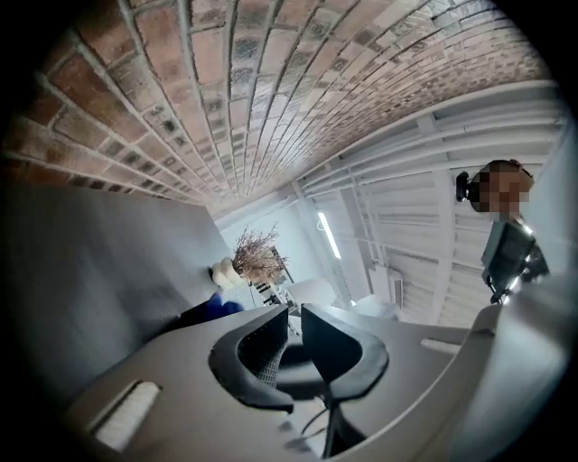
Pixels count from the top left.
how far away is the spot at [182, 265] from the camera in this shot
(Unit: inches) Answer: About 10.9 inches.
the spot at [268, 160] or the spot at [191, 218] nearer to camera Answer: The spot at [191, 218].
How far is the spot at [392, 148] from me, looking through this camera, in inches? Answer: About 43.9 inches.
please estimate depth for the spot at [226, 156]
(Unit: inches) Answer: About 20.0 inches.
What's the straight distance from the spot at [182, 265] over to the spot at [244, 142], in inches? Answer: About 19.1 inches.
